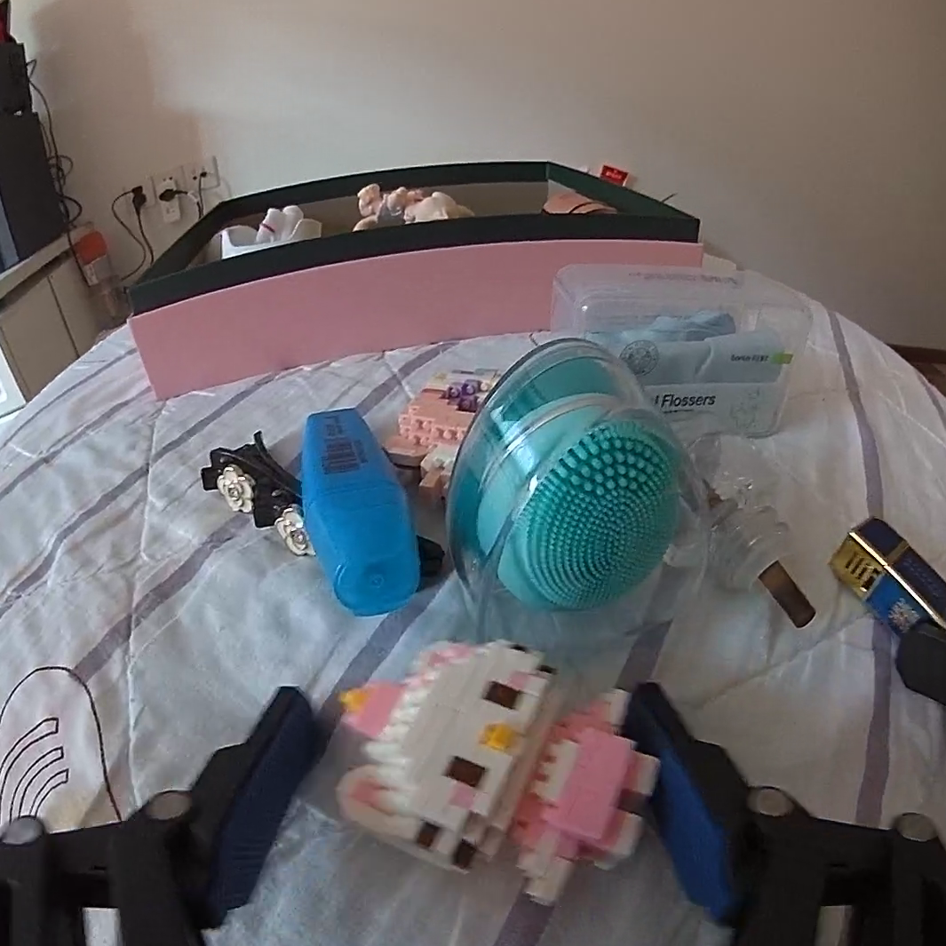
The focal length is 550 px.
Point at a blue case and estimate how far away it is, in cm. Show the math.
Location: (354, 503)
Opposite edges: (304, 524), (406, 499)
Size in pixels = √((406 − 304)² + (524 − 499)²) = 105 px
True size ≈ 2.5 cm
Distance from the camera = focal length × true size / size in pixels = 550 × 2.5 / 105 = 13.1 cm
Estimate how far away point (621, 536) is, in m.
0.100
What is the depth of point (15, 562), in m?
0.155
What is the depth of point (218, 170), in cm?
101.2
